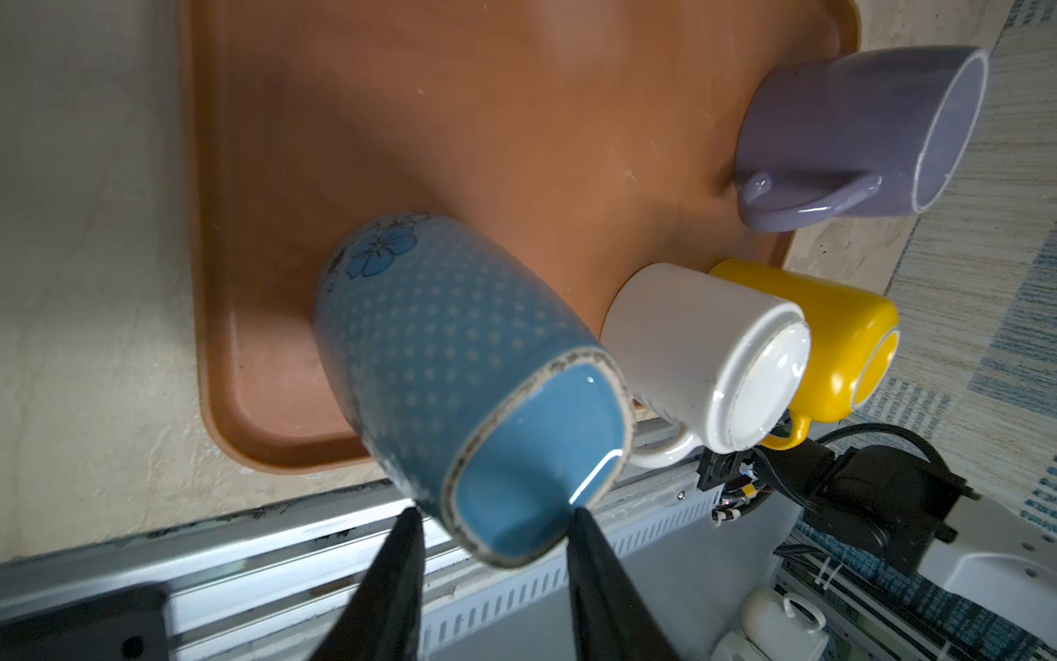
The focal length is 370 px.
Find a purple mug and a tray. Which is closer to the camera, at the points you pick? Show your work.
Purple mug: at (856, 129), depth ≈ 19.6 cm
Tray: at (548, 120), depth ≈ 17.1 cm
Comparison: 17.1 < 19.6
Closer to the camera: tray
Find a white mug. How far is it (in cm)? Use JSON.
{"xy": [710, 342], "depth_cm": 18.1}
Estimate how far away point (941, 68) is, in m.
0.180
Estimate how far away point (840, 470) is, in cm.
32.4
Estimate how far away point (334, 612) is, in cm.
19.8
